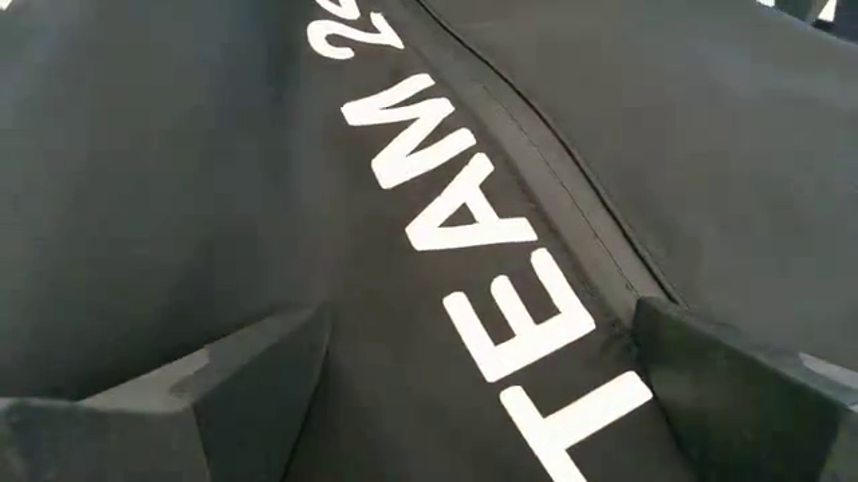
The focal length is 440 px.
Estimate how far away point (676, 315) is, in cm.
9.1
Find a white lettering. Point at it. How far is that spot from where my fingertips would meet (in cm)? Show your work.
Where the fingertips would meet: at (473, 321), depth ≈ 11.0 cm
White lettering: at (540, 339), depth ≈ 10.8 cm
Ahead = object depth - fingertip depth = 10.8 - 11.0 = -0.2 cm
Right of the fingertips ≈ 1.7 cm
Down from the fingertips ≈ 0.4 cm
Straight-line distance = √(ahead² + right² + down²) = √((-0.2)² + 1.7² + 0.4²) = 1.8 cm
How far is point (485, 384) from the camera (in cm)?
10.1
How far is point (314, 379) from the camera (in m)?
0.100
